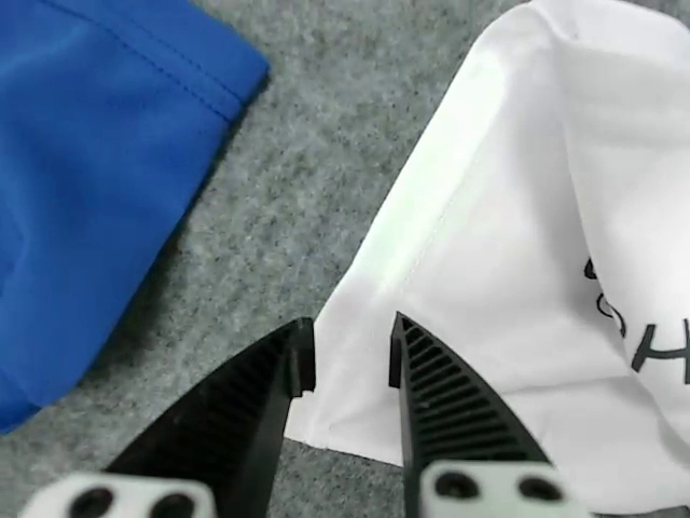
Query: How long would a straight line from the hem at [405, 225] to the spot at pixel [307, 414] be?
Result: 64 millimetres
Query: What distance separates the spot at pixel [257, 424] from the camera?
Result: 91 millimetres
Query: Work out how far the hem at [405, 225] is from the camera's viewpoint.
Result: 138 millimetres
